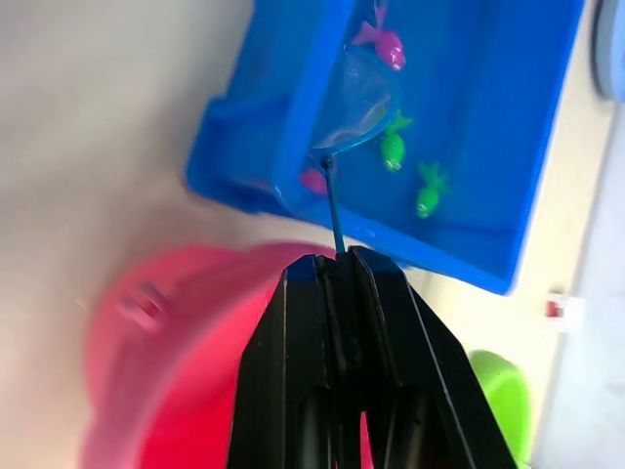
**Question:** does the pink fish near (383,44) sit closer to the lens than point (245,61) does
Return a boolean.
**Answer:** False

